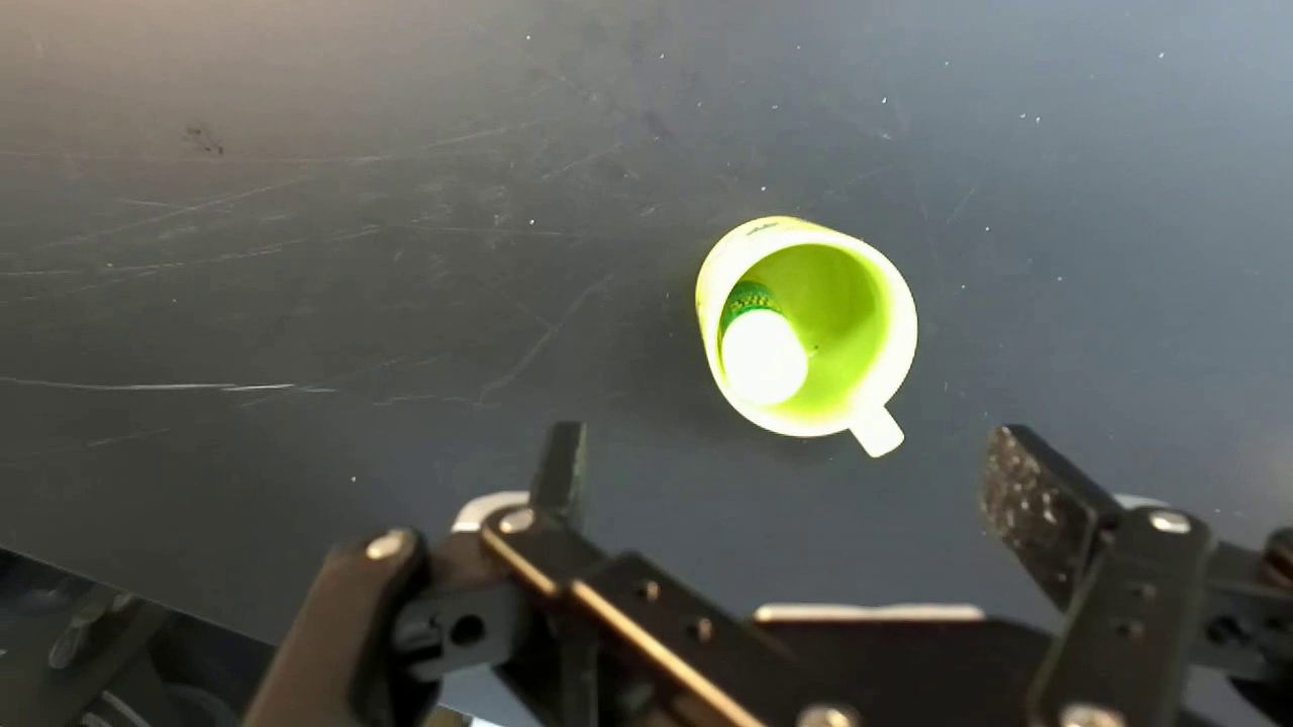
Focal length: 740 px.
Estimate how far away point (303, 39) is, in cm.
36.2
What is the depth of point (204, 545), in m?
0.439
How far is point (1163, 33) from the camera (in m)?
0.360
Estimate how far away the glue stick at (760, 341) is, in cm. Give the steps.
Real size ≈ 3.1 cm
Edges: (721, 361), (792, 326)
Size in pixels = √((792 - 721)² + (361 - 326)²) = 79 px
Distance from the camera = focal length · real size / size in pixels = 740 · 3.1 / 79 = 29.0 cm
